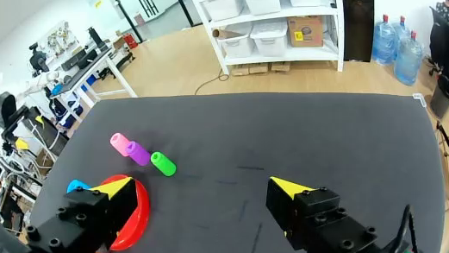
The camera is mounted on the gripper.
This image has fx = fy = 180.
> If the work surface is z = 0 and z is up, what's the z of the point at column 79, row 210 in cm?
23.9cm
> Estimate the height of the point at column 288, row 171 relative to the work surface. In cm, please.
0.0cm
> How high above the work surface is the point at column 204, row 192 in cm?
0.0cm
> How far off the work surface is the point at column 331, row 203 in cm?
19.3cm
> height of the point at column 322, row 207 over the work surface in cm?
19.4cm
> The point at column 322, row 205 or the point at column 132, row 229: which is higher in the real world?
the point at column 322, row 205
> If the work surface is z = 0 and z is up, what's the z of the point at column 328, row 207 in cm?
19.2cm
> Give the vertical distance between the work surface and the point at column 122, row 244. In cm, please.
1.9cm
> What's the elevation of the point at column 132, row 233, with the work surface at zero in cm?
1.8cm
